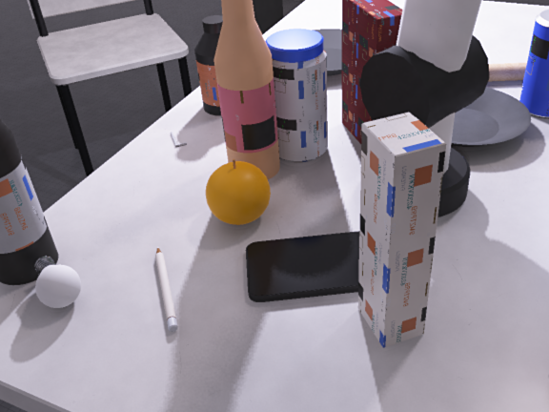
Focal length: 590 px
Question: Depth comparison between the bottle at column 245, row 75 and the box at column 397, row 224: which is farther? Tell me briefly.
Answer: The bottle, I'd say.

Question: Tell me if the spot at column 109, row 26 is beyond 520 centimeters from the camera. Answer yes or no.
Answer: No

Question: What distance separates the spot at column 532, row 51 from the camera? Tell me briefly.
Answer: Maybe 71.6 centimeters.

